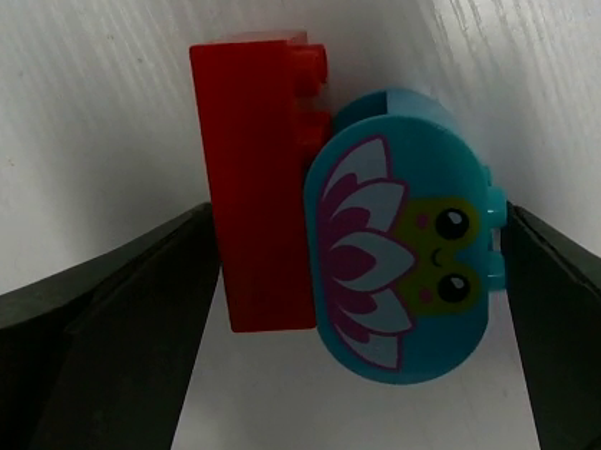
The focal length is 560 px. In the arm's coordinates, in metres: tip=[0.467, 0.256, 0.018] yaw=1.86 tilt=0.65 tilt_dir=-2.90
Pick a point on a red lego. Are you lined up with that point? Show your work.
Red lego: pixel (258, 82)
Where the gripper would land if lowered straight down: (361, 217)
Gap right in the picture ≈ -0.019 m
Gap up in the picture ≈ 0.039 m
Picture right, in the arm's axes = (cos(yaw), sin(yaw)) = (cos(1.86), sin(1.86)) = (-0.285, 0.958)
Picture up, in the arm's axes = (-sin(yaw), cos(yaw)) = (-0.958, -0.285)
Move = gap right * picture right + gap up * picture up = -0.019 * (-0.285, 0.958) + 0.039 * (-0.958, -0.285) = (-0.032, -0.029) m
Target = tip + move = (0.467, 0.256) + (-0.032, -0.029) = (0.435, 0.227) m
Distance to move = sqrt((-0.032)^2 + (-0.029)^2) = 0.043 m
Lined up (within 0.02 m)? 0.043 >= 0.02, so no
